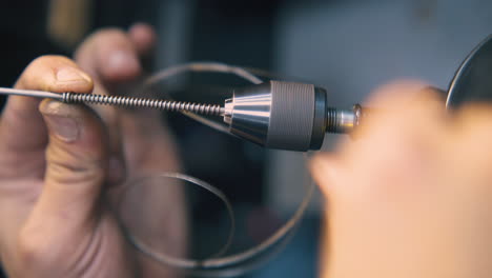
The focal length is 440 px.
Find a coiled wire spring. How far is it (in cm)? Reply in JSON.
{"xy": [142, 102], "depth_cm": 16.9}
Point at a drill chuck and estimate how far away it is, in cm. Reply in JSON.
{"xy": [286, 116], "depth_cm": 16.0}
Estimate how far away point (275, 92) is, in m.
0.160
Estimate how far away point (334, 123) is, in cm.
16.6
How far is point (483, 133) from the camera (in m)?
0.169
